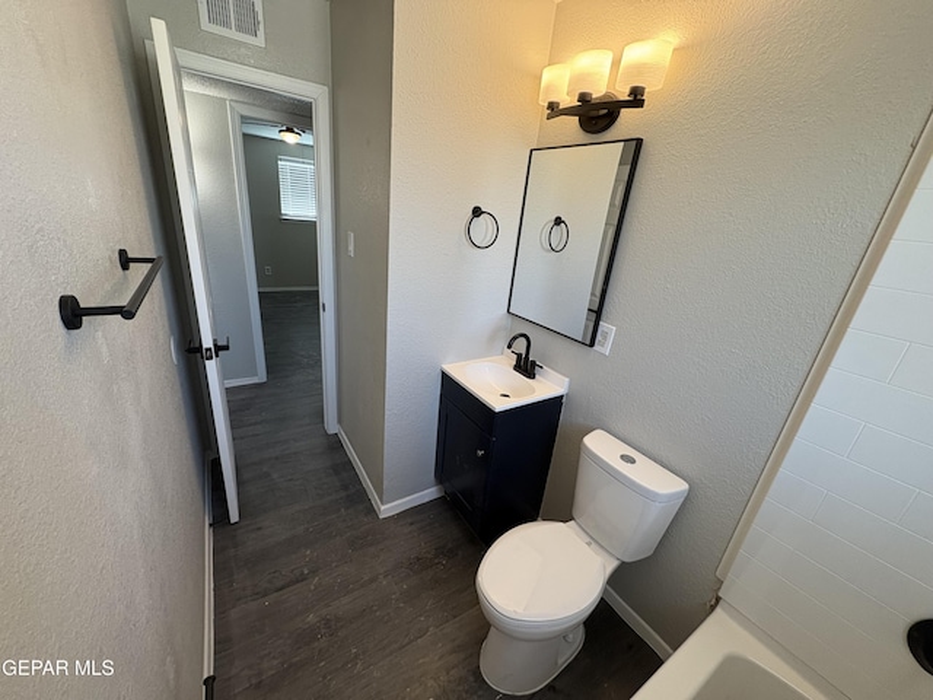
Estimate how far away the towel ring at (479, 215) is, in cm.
168.9
